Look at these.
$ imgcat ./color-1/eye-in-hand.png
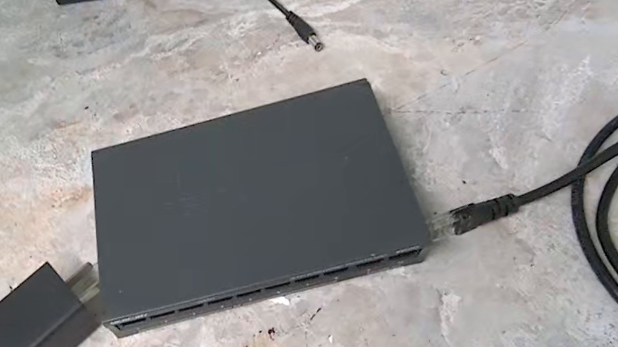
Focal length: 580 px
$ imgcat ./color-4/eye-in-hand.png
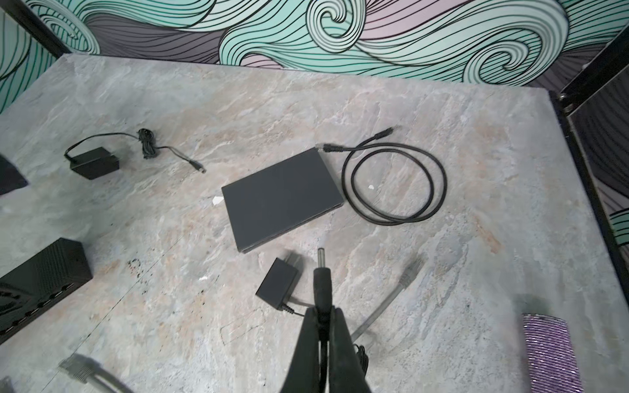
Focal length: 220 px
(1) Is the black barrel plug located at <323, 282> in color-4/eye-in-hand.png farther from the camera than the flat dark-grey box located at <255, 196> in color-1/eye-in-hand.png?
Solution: nope
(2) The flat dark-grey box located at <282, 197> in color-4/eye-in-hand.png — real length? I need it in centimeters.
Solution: 15.9 centimetres
